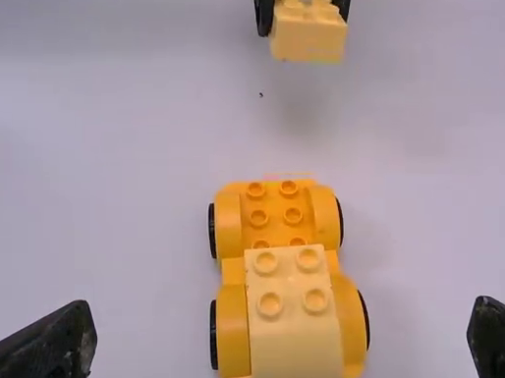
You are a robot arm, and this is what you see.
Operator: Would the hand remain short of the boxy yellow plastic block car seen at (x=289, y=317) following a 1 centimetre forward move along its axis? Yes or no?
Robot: yes
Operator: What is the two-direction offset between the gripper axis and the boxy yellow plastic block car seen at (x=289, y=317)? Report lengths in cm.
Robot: right 0.2, down 2.9
